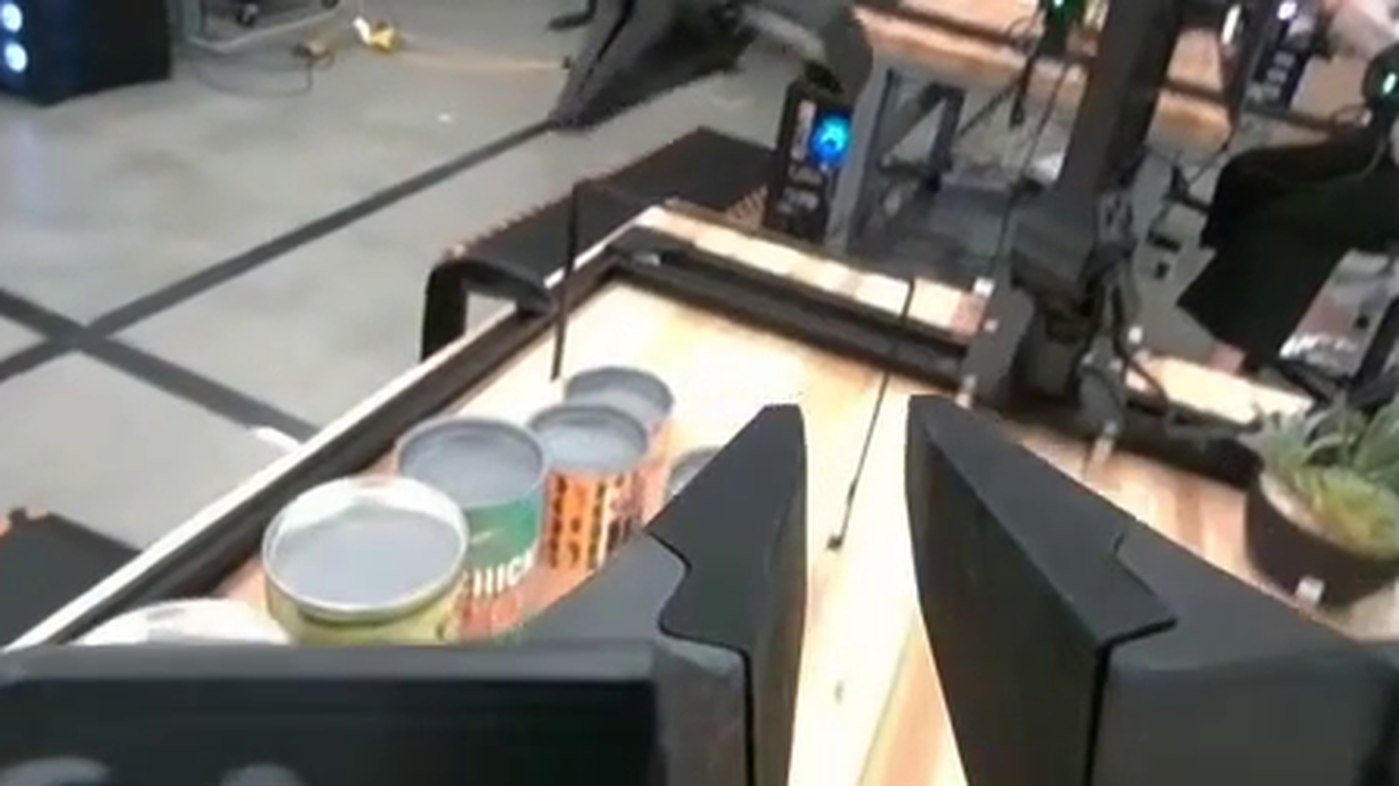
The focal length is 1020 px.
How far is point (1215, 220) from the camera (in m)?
2.410
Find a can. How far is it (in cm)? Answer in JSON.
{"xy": [367, 540], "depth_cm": 35.7}
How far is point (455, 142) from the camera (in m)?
3.528
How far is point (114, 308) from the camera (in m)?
2.255
